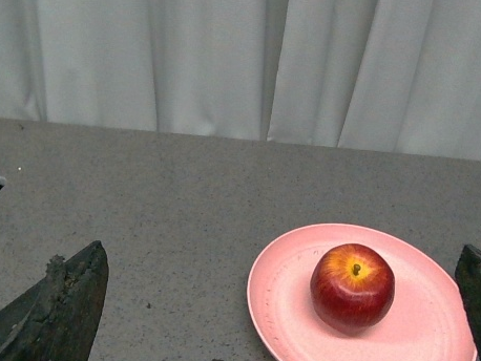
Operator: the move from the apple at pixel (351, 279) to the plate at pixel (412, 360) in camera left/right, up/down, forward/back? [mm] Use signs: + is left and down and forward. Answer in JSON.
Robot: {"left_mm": -61, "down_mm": 79, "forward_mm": 10}
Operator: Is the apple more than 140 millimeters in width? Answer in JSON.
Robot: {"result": false}
